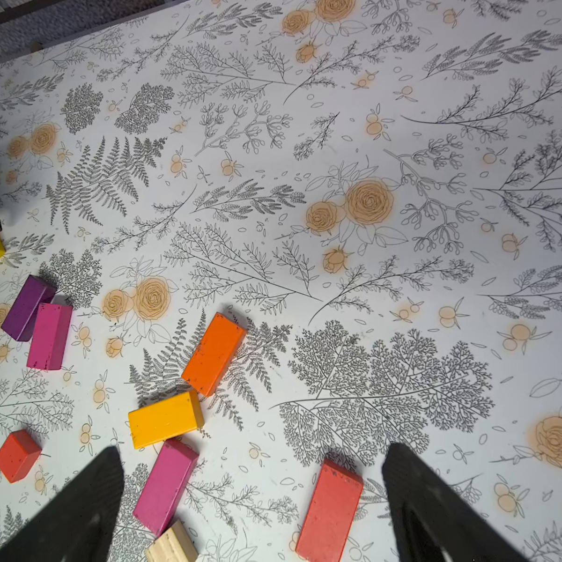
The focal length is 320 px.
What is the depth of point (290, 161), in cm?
29.8
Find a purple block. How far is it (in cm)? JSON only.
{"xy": [36, 293], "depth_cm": 32.5}
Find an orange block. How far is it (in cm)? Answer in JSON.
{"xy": [223, 336], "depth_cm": 26.6}
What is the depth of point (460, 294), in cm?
24.1
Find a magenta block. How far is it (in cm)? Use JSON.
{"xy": [176, 461], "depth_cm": 25.5}
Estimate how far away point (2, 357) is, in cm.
33.9
